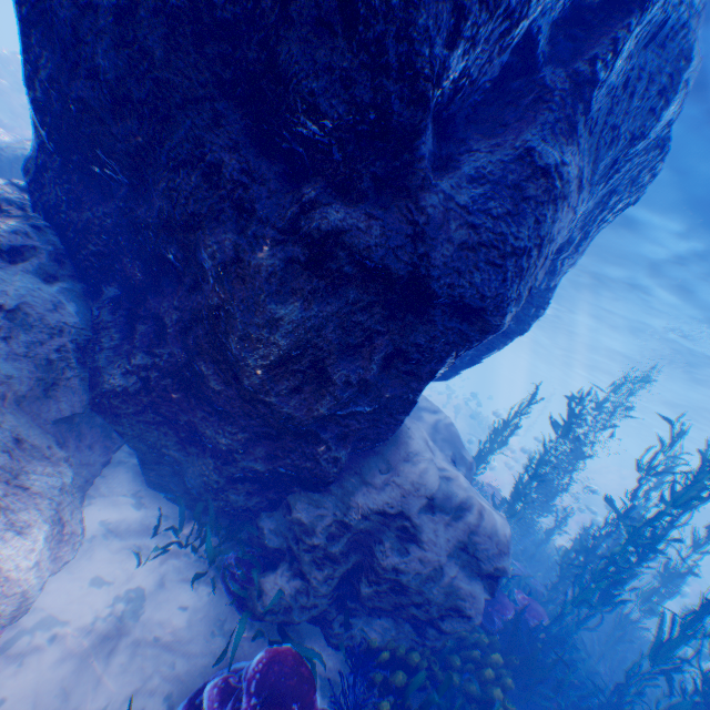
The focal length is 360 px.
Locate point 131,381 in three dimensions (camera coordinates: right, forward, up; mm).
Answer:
(-2816, 4473, -328)

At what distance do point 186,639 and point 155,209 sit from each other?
496cm

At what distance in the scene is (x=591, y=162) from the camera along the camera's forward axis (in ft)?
14.6

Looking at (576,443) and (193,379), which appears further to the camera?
(576,443)

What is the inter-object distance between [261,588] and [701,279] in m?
17.7

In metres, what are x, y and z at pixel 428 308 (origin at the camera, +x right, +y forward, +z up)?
(0.80, 3.87, 0.50)

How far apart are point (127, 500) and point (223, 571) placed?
1755 millimetres

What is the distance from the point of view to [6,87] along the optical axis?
1966 cm

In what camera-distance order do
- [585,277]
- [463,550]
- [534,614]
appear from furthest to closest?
[585,277], [534,614], [463,550]

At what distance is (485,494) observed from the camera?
1266 centimetres

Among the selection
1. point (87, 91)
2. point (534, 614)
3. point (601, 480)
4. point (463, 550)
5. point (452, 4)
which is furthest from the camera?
point (601, 480)

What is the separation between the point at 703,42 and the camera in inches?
285

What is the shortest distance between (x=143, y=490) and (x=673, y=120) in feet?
31.3

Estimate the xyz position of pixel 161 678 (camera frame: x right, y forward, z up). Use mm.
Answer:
(-2012, 3689, -3361)

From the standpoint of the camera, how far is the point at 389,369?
4207 millimetres

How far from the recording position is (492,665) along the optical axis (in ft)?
19.5

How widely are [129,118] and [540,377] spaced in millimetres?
64809

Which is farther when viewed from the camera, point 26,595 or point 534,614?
point 534,614

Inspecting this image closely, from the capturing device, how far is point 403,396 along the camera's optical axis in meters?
4.49

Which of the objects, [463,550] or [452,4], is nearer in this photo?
[452,4]

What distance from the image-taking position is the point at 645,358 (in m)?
23.5

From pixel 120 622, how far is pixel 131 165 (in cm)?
495

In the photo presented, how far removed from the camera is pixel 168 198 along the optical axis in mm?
3703
